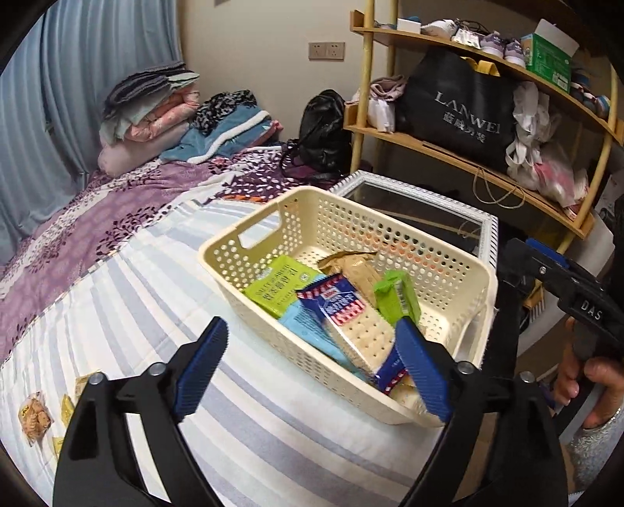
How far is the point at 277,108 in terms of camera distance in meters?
1.04

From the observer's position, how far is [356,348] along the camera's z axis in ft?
0.59

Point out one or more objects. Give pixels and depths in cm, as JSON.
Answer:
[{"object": "basket", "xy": [351, 211], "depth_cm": 31.3}, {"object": "cracker packet", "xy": [353, 324], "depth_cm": 19.4}]

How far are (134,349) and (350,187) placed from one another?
1.877 ft

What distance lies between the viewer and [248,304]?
0.629ft

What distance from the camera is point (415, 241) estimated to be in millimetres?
270

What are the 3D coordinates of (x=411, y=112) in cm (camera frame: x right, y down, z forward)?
(28.3, -39.6, 53.6)

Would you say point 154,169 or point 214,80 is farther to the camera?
point 214,80

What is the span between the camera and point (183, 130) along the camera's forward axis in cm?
103.9

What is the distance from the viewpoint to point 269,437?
0.618ft

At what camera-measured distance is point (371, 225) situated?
11.71 inches

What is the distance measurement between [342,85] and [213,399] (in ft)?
3.50

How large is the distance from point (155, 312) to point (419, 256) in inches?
14.85

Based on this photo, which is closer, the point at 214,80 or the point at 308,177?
the point at 308,177

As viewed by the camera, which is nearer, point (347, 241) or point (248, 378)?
point (248, 378)

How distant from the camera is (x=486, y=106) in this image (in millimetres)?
348

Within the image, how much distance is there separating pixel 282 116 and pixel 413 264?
108.4cm

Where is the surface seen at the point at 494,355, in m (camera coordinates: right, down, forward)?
(0.359, 0.193, 0.332)
